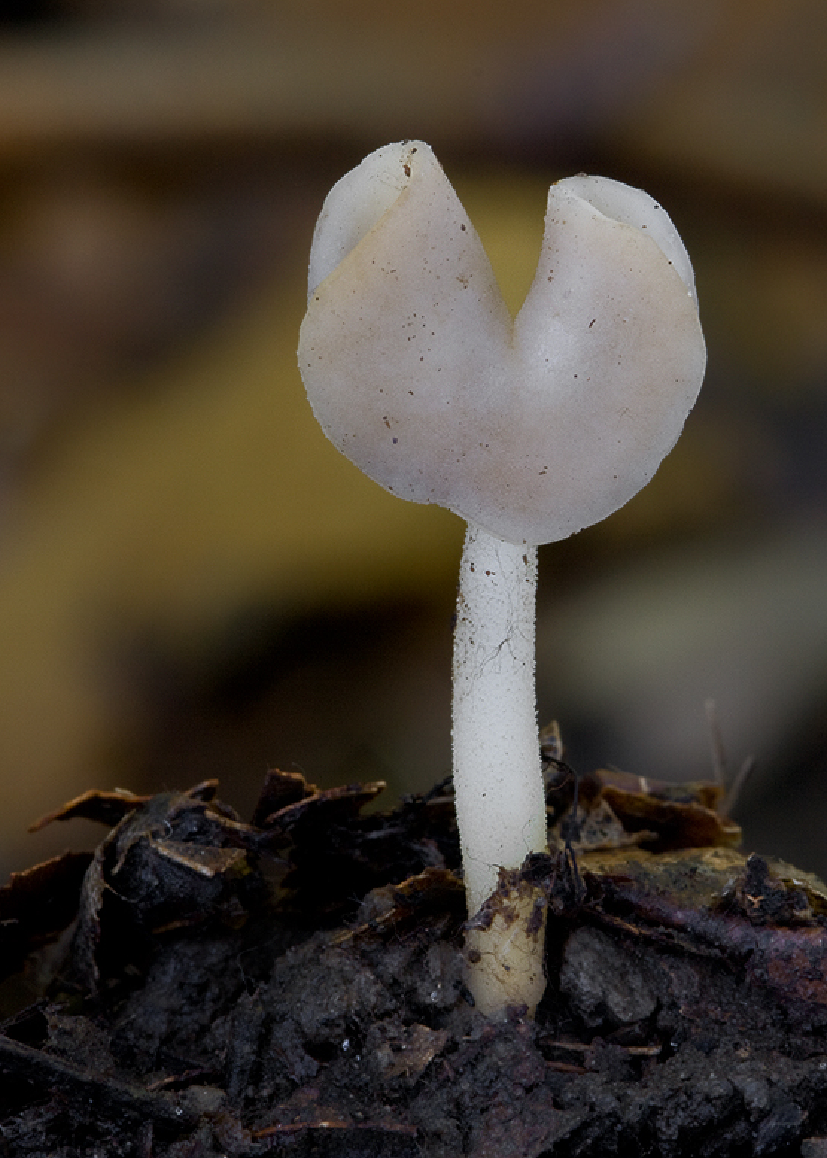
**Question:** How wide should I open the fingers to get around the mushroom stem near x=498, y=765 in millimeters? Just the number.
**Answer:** 5

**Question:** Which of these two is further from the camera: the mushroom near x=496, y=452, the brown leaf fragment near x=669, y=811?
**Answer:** brown leaf fragment

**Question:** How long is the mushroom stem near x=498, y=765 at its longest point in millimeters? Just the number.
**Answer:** 26

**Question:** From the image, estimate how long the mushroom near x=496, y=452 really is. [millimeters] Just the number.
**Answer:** 43

